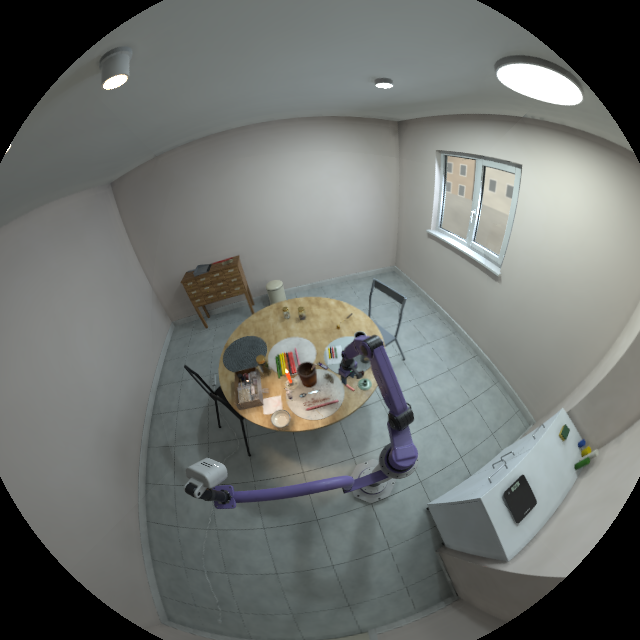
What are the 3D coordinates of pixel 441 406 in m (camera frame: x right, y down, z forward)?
(1.170, 0.833, 1.723)

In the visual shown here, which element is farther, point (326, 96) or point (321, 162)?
point (321, 162)

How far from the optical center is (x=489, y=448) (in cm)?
127.8

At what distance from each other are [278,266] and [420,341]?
2.186 metres

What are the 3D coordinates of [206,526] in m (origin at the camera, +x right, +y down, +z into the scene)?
(-0.958, 1.744, 1.019)

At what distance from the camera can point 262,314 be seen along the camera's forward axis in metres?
1.831

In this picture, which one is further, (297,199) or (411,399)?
(297,199)

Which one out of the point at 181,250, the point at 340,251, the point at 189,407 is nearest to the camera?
the point at 189,407

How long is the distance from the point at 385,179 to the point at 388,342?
236.7cm

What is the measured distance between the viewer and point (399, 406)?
26.04 inches

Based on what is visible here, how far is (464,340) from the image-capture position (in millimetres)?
2272

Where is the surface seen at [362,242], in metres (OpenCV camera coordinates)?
(0.658, -1.200, 3.134)

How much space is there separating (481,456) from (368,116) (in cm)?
395.7

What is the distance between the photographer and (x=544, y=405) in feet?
3.661

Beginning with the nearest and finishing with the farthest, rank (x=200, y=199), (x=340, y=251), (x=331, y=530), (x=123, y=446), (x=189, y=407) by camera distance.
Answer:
(x=331, y=530), (x=123, y=446), (x=189, y=407), (x=200, y=199), (x=340, y=251)

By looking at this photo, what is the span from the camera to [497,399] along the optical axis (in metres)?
1.610

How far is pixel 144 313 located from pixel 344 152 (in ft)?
11.321

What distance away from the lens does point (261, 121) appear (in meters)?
1.661

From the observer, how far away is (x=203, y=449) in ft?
5.242

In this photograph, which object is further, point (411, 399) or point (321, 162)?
point (321, 162)

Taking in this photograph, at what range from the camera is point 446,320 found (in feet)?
8.419

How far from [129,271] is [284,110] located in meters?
2.692

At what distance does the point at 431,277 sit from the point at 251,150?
9.435 feet
